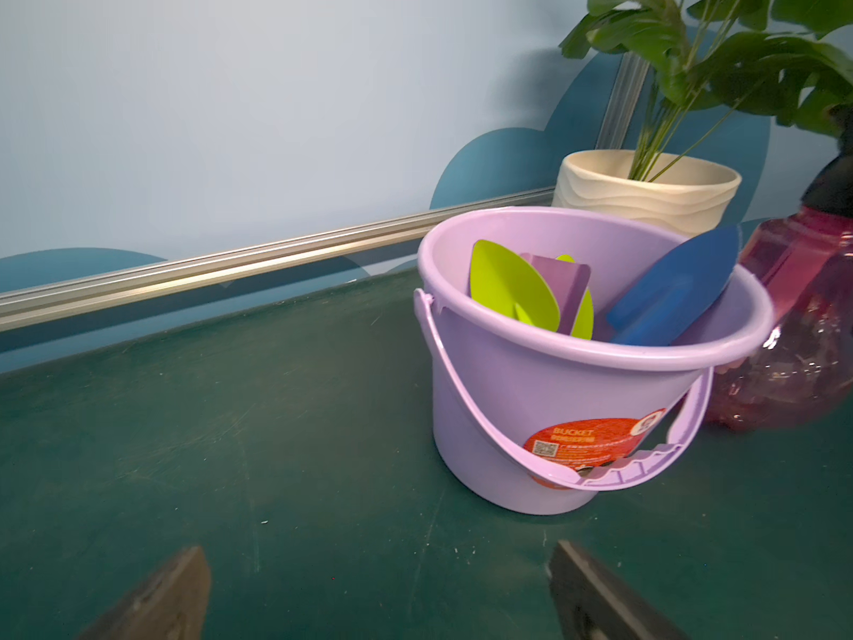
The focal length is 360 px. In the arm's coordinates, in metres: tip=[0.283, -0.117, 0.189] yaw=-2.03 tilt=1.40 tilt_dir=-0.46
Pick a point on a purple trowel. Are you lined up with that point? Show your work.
Purple trowel: at (561, 283)
Going straight down, the gripper lands: below the image
Error right in the image ≈ 0.158 m
Error up in the image ≈ 0.232 m
Image right, in the arm's axes = (cos(yaw), sin(yaw)) = (cos(-2.03), sin(-2.03)) = (-0.443, -0.896)
Image up, in the arm's axes = (-sin(yaw), cos(yaw)) = (0.896, -0.443)
Move = error right × image right + error up × image up = 0.158 × (-0.443, -0.896) + 0.232 × (0.896, -0.443) = (0.138, -0.244) m
Target = tip + move = (0.283, -0.117) + (0.138, -0.244) = (0.421, -0.361) m
Length of the move = √(0.138² + (-0.244)²) = 0.280 m
Lined up (within 0.02 m)? 0.280 ≥ 0.02, so no
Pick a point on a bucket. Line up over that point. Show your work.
Bucket: at (512, 388)
Going straight down, the gripper lands: below the image
Error right in the image ≈ 0.072 m
Error up in the image ≈ 0.097 m
Image right, in the arm's axes = (cos(yaw), sin(yaw)) = (cos(-2.03), sin(-2.03)) = (-0.443, -0.896)
Image up, in the arm's axes = (-sin(yaw), cos(yaw)) = (0.896, -0.443)
Move = error right × image right + error up × image up = 0.072 × (-0.443, -0.896) + 0.097 × (0.896, -0.443) = (0.055, -0.107) m
Target = tip + move = (0.283, -0.117) + (0.055, -0.107) = (0.338, -0.224) m
Length of the move = √(0.055² + (-0.107)²) = 0.120 m
Lined up to begin with (within 0.02 m)? 0.120 ≥ 0.02, so no
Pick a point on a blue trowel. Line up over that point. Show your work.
Blue trowel: at (677, 283)
Going straight down, the gripper lands: below the image
Error right in the image ≈ 0.207 m
Error up in the image ≈ 0.177 m
Image right, in the arm's axes = (cos(yaw), sin(yaw)) = (cos(-2.03), sin(-2.03)) = (-0.443, -0.896)
Image up, in the arm's axes = (-sin(yaw), cos(yaw)) = (0.896, -0.443)
Move = error right × image right + error up × image up = 0.207 × (-0.443, -0.896) + 0.177 × (0.896, -0.443) = (0.067, -0.264) m
Target = tip + move = (0.283, -0.117) + (0.067, -0.264) = (0.350, -0.381) m
Length of the move = √(0.067² + (-0.264)²) = 0.272 m
Lined up to begin with (within 0.02 m)? 0.272 ≥ 0.02, so no
